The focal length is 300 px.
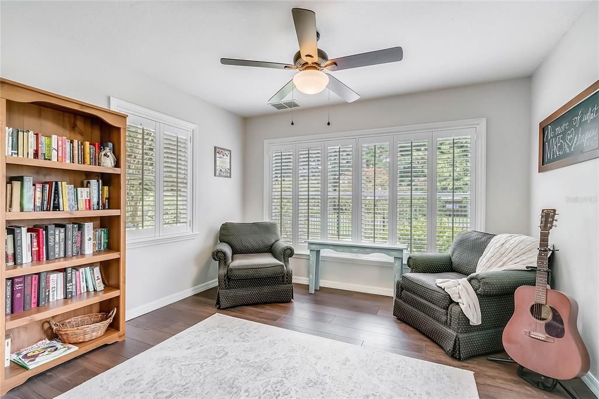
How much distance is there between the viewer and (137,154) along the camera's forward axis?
320 cm

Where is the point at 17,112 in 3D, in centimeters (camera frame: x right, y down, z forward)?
(-210, -65, 221)

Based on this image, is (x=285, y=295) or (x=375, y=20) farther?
(x=285, y=295)

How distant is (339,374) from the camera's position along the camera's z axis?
6.94 ft

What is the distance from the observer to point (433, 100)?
366 centimetres

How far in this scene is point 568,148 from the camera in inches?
91.4

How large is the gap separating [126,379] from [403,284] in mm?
2507

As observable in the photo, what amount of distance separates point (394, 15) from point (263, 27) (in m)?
0.98

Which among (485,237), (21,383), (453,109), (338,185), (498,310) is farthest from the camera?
(338,185)

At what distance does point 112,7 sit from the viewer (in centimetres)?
210

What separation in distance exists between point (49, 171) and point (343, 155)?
3.20 metres

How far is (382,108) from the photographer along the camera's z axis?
3.95 meters

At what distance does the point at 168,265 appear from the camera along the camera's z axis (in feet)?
11.7

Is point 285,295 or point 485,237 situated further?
point 285,295

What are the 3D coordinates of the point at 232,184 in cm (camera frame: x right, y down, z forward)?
(-105, -23, 465)

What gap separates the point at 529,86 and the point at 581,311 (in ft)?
7.71

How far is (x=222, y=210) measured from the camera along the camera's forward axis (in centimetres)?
445

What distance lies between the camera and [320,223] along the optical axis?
4324 mm

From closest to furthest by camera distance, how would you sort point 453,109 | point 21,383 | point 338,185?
point 21,383
point 453,109
point 338,185

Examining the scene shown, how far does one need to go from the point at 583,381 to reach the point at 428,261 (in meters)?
1.37

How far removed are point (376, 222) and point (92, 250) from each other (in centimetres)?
314

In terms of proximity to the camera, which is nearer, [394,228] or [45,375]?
[45,375]

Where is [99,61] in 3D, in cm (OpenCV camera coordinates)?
(-189, -130, 281)
